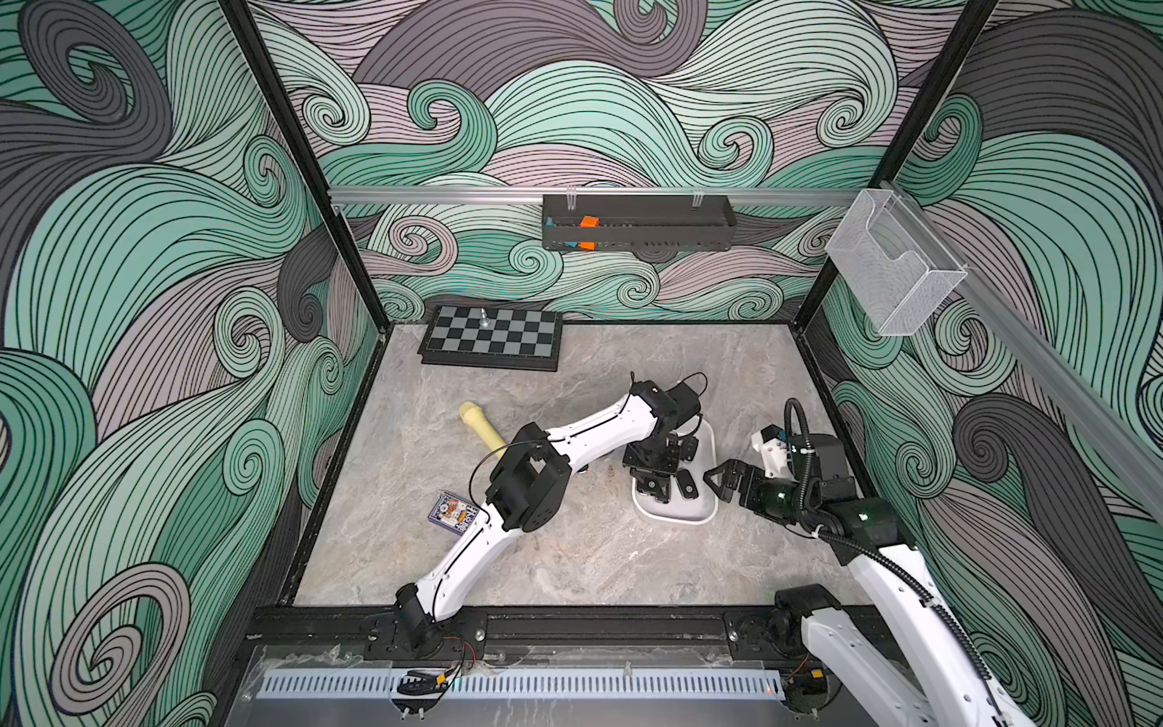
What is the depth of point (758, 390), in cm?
109.3
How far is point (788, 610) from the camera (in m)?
0.665
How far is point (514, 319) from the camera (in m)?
1.196
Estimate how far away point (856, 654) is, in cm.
56.1
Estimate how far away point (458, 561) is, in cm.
62.3
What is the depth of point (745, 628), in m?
0.754
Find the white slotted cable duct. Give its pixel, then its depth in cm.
(772, 683), 71.2 cm
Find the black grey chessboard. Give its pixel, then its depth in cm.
(457, 335), 115.5 cm
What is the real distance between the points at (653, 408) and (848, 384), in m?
0.673
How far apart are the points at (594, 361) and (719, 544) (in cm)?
51.1
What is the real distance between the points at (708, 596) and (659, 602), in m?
0.090
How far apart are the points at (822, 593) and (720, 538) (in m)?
0.210
